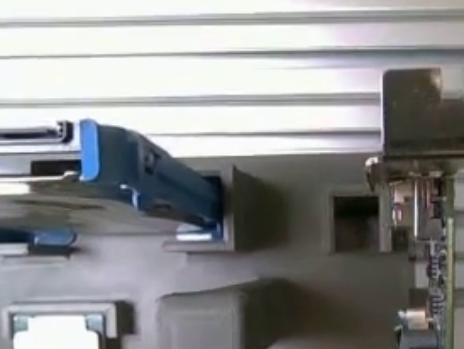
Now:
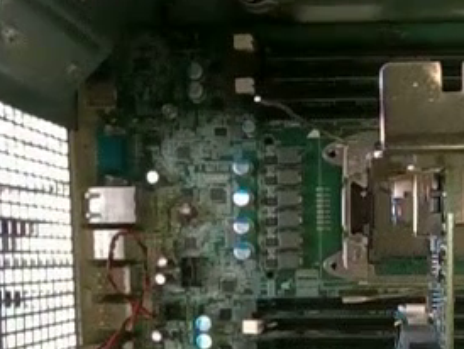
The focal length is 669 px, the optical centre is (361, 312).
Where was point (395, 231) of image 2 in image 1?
out of view
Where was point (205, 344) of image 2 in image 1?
out of view
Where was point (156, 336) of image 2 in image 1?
out of view
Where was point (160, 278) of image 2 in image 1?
out of view
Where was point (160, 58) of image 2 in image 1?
out of view
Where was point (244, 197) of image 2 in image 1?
out of view
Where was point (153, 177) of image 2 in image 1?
out of view
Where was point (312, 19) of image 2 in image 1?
out of view
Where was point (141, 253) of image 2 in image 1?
out of view
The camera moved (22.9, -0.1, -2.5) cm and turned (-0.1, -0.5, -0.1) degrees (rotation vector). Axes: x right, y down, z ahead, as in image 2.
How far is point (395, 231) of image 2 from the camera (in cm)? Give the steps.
Match in image 1: out of view, so can't triangulate
Estimated depth ≈ 33.0 cm
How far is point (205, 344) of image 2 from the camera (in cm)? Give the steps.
Match in image 1: out of view, so can't triangulate
Estimated depth ≈ 33.3 cm
